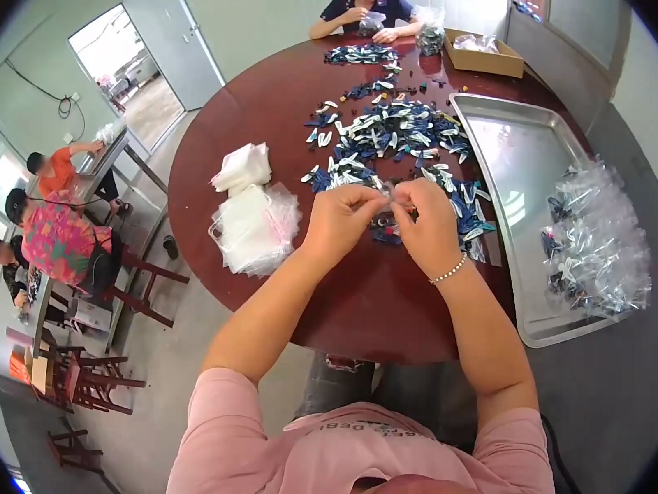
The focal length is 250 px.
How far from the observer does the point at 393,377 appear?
0.593m

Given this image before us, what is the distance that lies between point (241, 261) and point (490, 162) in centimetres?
55.5

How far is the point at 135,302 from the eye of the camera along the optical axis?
1.385 meters

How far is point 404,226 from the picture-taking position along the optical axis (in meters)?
0.301

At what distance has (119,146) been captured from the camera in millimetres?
1124

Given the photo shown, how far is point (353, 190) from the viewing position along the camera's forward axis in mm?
299

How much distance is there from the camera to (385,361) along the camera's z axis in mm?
621

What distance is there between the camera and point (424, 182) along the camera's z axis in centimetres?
28.3

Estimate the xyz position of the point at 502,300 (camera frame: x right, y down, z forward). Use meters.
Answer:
(0.243, 0.075, 0.288)

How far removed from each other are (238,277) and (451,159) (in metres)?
0.481

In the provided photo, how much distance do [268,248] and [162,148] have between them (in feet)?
10.622

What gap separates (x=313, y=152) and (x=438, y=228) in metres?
0.363

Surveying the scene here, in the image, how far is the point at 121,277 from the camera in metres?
1.361

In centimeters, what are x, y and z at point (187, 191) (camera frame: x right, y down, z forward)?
(-33.8, -13.2, 52.9)

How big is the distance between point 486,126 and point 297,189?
49.1 centimetres

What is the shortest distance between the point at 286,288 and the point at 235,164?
35.7 cm

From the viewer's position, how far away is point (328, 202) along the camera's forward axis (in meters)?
0.292

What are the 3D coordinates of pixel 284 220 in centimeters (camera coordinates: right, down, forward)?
(-8.1, -4.8, 45.4)
